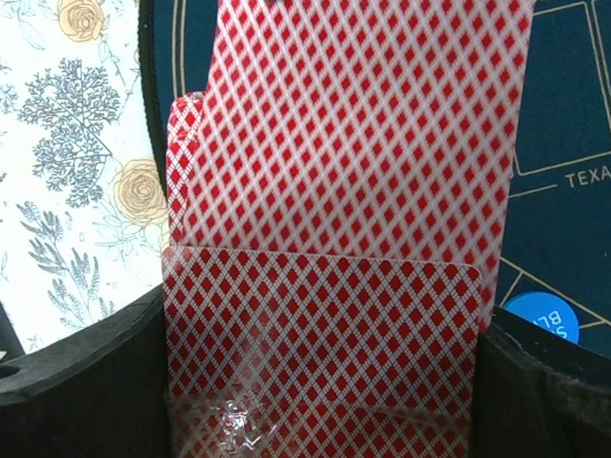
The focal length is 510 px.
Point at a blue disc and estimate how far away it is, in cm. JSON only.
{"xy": [542, 309], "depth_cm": 30.2}
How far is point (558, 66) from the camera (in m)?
0.29
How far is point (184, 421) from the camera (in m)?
0.11
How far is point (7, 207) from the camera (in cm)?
30.2
